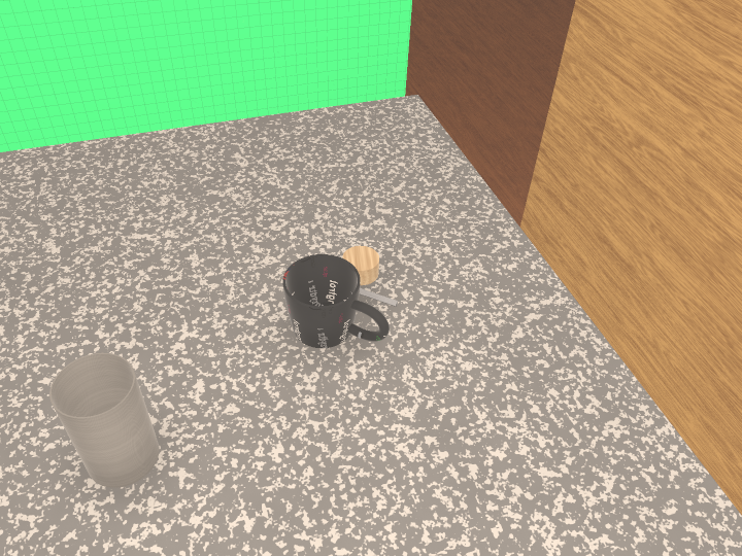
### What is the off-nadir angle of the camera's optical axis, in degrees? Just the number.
46

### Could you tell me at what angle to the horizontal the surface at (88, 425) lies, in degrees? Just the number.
90

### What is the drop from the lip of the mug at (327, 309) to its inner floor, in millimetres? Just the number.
60

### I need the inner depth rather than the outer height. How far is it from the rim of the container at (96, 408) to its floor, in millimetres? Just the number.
92

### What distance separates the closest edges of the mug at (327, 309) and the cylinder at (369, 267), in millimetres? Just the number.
33

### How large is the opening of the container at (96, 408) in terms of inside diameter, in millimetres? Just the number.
57

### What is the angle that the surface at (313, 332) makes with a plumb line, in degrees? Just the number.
7

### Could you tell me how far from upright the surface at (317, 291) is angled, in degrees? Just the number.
7

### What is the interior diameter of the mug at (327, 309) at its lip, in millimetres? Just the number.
68

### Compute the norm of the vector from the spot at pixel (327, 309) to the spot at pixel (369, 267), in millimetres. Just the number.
115

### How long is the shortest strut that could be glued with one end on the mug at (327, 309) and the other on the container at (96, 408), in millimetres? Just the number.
154

